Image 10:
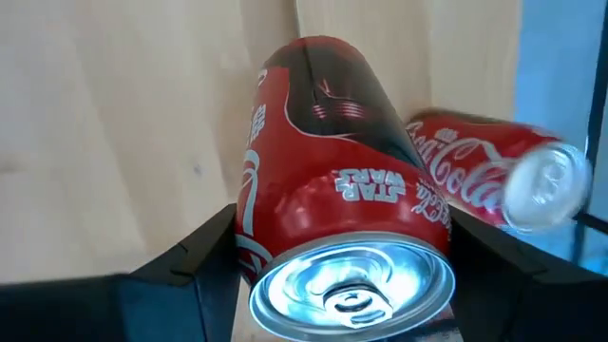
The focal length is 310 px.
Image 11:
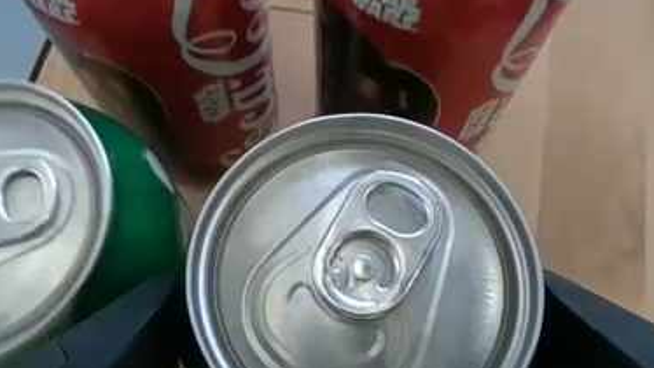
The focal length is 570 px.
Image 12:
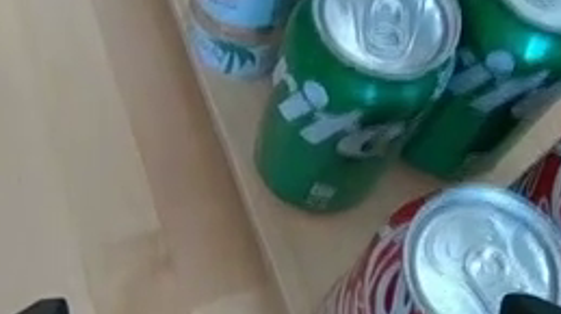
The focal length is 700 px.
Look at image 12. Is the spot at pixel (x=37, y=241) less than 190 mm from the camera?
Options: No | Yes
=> No
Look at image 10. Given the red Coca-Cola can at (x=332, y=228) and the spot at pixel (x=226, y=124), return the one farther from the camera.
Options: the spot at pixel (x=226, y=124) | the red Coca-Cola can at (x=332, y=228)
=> the spot at pixel (x=226, y=124)
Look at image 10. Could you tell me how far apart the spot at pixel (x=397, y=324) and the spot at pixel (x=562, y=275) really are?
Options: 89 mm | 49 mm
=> 49 mm
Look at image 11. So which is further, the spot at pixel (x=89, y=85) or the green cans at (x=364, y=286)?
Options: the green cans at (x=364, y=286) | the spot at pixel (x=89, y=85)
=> the spot at pixel (x=89, y=85)
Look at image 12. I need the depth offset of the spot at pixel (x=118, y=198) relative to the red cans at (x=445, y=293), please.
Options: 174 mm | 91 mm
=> 174 mm
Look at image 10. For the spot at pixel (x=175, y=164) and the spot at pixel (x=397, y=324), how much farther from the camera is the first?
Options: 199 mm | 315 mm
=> 199 mm
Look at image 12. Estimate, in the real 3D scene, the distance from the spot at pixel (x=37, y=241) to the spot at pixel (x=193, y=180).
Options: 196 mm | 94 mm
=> 94 mm
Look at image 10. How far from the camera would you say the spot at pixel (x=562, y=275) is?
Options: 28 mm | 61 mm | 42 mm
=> 61 mm
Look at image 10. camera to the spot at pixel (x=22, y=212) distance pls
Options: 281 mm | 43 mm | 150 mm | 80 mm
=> 281 mm
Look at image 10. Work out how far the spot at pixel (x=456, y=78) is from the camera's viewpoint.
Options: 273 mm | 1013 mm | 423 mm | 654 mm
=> 273 mm
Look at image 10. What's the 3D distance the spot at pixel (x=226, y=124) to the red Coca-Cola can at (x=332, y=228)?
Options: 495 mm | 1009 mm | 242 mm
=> 242 mm
